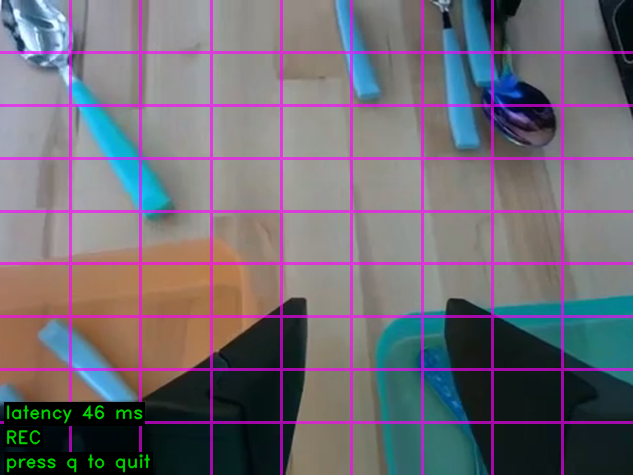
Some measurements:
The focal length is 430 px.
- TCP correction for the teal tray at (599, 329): 138 mm to the right; 74 mm down.
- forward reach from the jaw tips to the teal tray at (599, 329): 115 mm.
